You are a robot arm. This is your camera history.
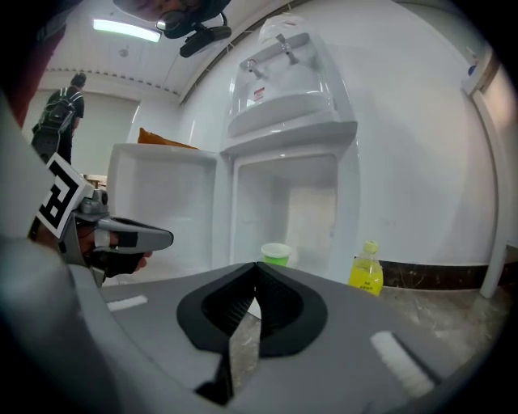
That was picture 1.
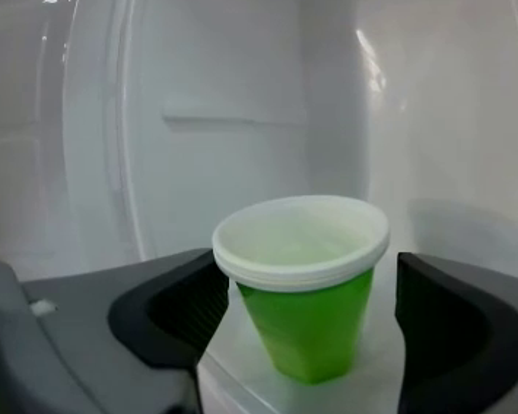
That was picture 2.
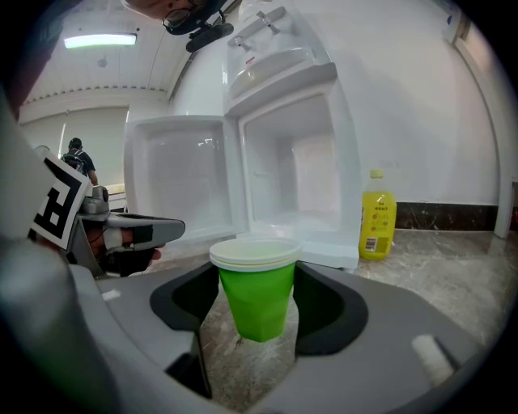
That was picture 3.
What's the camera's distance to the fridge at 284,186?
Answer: 435 millimeters
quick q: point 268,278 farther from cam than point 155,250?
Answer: No
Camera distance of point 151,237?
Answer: 114 millimeters
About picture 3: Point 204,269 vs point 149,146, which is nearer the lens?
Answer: Point 204,269
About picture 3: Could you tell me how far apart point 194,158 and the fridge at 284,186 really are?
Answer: 310 millimeters
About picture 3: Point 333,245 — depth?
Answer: 210 millimeters
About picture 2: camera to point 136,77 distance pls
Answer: 123 millimeters
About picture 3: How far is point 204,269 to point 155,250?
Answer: 126 millimeters
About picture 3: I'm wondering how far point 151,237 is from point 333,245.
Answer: 293 millimeters
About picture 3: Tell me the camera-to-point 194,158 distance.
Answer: 312 millimeters
